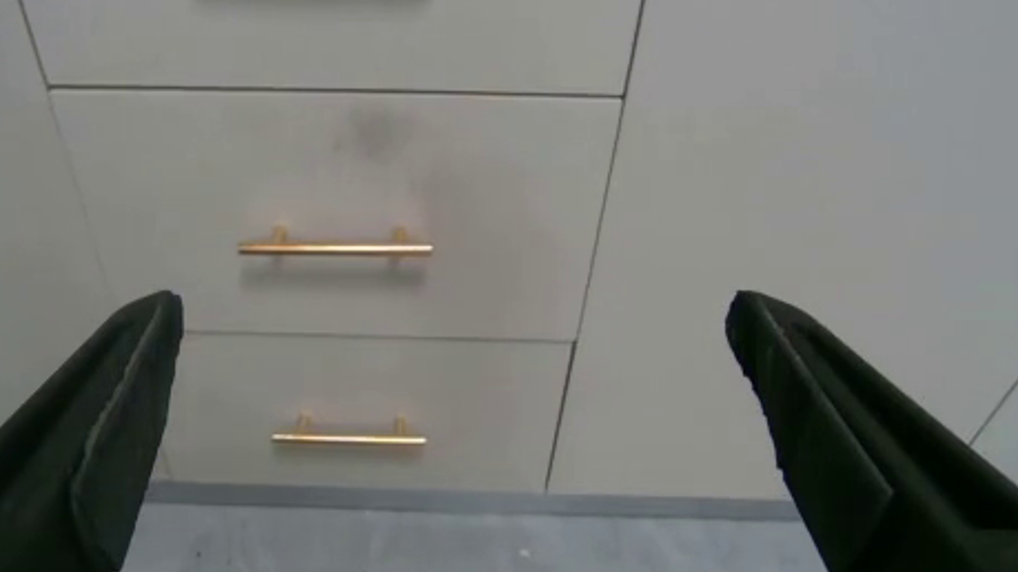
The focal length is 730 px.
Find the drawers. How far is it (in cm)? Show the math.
Location: (344, 174)
Endpoints: (97, 207), (594, 221)
Apparent size = √((594 - 97)² + (221 - 207)²) = 497 px
Real size ≈ 38.7 cm
Depth = focal length × real size / apparent size = 730 × 38.7 / 497 = 56.8 cm
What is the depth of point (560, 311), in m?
0.619
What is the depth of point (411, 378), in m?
0.683
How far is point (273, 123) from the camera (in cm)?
51.7
